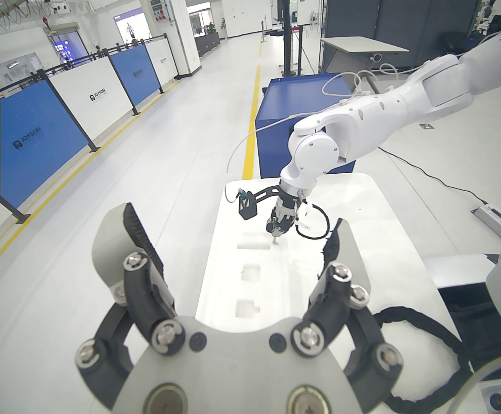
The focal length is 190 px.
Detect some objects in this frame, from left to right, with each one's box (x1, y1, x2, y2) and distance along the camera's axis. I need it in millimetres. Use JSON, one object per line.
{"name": "white barrier panel", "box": [50, 58, 132, 139], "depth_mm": 2848}
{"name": "display screen", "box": [53, 40, 77, 62], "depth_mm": 4082}
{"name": "blue barrier panel", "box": [110, 45, 160, 105], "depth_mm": 3680}
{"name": "white barrier panel", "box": [146, 39, 178, 85], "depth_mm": 4453}
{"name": "dark grey partition", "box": [195, 32, 220, 57], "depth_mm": 5760}
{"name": "blue metal cabinet", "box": [255, 74, 355, 178], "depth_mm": 886}
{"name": "dark grey partition", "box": [320, 0, 380, 68], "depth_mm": 2811}
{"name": "grey table", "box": [321, 36, 409, 94], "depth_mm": 1780}

